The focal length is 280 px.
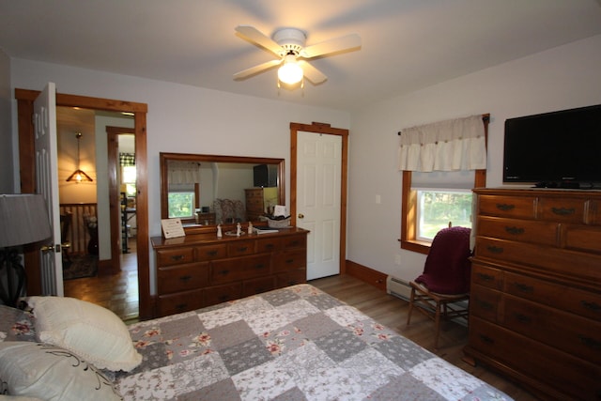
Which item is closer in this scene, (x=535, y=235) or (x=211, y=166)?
(x=535, y=235)

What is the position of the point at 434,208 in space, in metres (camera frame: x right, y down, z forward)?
(1.53, 0.09, 3.23)

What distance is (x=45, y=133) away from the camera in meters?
2.07

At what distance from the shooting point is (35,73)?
2.45 meters

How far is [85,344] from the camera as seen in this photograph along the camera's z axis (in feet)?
3.54

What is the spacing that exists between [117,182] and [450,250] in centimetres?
442

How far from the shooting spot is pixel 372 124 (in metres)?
3.80

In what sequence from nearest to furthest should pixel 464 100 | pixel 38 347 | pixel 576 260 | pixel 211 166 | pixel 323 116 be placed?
pixel 38 347, pixel 576 260, pixel 464 100, pixel 211 166, pixel 323 116

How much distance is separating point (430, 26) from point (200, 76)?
2.07 m

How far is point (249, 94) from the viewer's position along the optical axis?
3.37 metres

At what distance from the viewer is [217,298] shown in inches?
111

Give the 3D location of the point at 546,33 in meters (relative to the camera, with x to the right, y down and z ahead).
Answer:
(1.70, -1.16, 1.95)

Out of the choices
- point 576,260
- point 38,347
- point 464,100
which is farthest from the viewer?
point 464,100

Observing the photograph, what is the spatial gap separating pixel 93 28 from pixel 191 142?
1.33 meters

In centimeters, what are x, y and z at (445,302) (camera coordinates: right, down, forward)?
(124, 88, 242)

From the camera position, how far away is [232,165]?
338cm

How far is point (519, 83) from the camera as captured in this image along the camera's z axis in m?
2.37

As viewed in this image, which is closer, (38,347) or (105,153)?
(38,347)

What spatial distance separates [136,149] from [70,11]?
131cm

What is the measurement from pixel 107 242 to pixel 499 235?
4.83 metres

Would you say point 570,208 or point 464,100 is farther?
point 464,100

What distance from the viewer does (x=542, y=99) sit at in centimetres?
224

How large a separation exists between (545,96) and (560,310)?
162 centimetres
